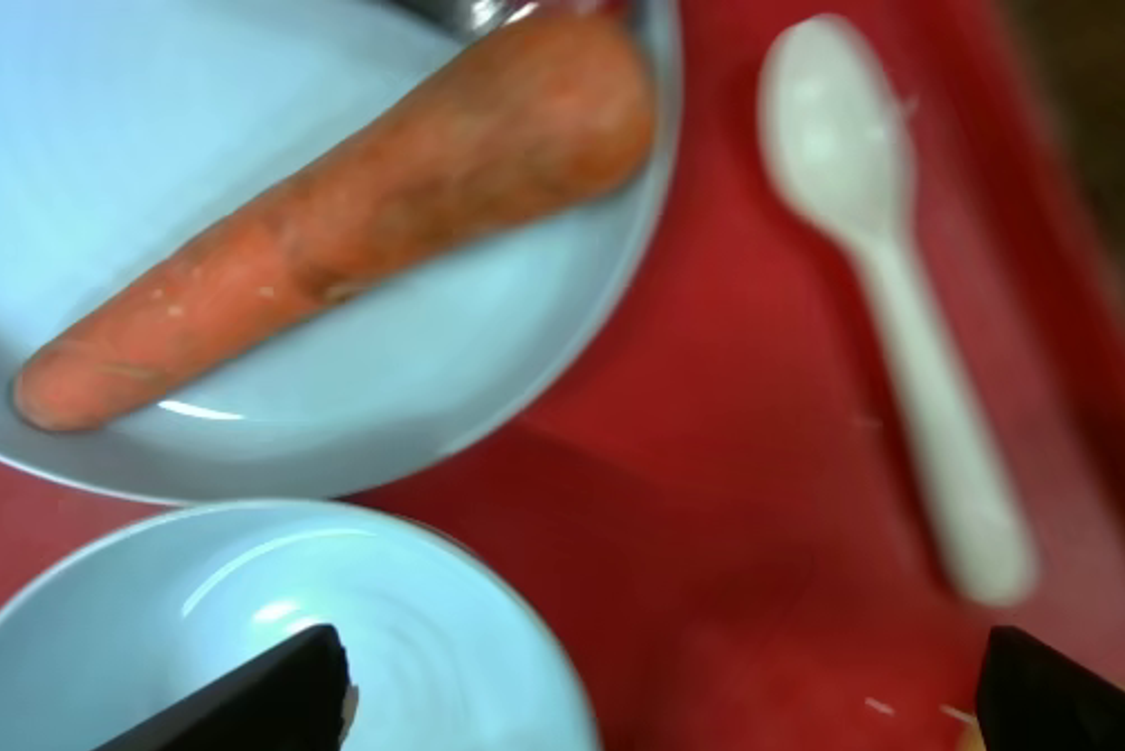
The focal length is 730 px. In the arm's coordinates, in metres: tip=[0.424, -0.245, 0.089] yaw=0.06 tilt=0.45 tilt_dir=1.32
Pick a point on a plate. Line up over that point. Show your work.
Plate: at (142, 108)
Where the gripper would land: (613, 528)
Error right in the image ≈ -0.103 m
Error up in the image ≈ 0.095 m
Image right, in the arm's axes = (cos(yaw), sin(yaw)) = (cos(0.06), sin(0.06)) = (0.998, 0.060)
Image up, in the arm's axes = (-sin(yaw), cos(yaw)) = (-0.060, 0.998)
Move = error right * image right + error up * image up = -0.103 * (0.998, 0.060) + 0.095 * (-0.060, 0.998) = (-0.108, 0.089) m
New position = tip + move = (0.424, -0.245) + (-0.108, 0.089) = (0.316, -0.156) m
Distance to move = sqrt((-0.108)^2 + 0.089^2) = 0.140 m
Already lined up (within 0.02 m)? 0.140 >= 0.02, so no
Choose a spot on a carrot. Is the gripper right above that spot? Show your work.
Carrot: at (516, 135)
Where the gripper would land: (613, 528)
Error right in the image ≈ -0.021 m
Error up in the image ≈ 0.082 m
Image right, in the arm's axes = (cos(yaw), sin(yaw)) = (cos(0.06), sin(0.06)) = (0.998, 0.060)
Image up, in the arm's axes = (-sin(yaw), cos(yaw)) = (-0.060, 0.998)
Move = error right * image right + error up * image up = -0.021 * (0.998, 0.060) + 0.082 * (-0.060, 0.998) = (-0.026, 0.081) m
New position = tip + move = (0.424, -0.245) + (-0.026, 0.081) = (0.398, -0.164) m
Distance to move = sqrt((-0.026)^2 + 0.081^2) = 0.085 m
Lined up (within 0.02 m)? 0.085 >= 0.02, so no
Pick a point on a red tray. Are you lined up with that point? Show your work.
Red tray: at (691, 507)
Where the gripper would land: (613, 528)
Error right in the image ≈ 0.019 m
Error up in the image ≈ 0.005 m
Image right, in the arm's axes = (cos(yaw), sin(yaw)) = (cos(0.06), sin(0.06)) = (0.998, 0.060)
Image up, in the arm's axes = (-sin(yaw), cos(yaw)) = (-0.060, 0.998)
Move = error right * image right + error up * image up = 0.019 * (0.998, 0.060) + 0.005 * (-0.060, 0.998) = (0.019, 0.006) m
New position = tip + move = (0.424, -0.245) + (0.019, 0.006) = (0.443, -0.239) m
Distance to move = sqrt(0.019^2 + 0.006^2) = 0.01992 m
Lined up (within 0.02 m)? 0.01992 < 0.02, so yes
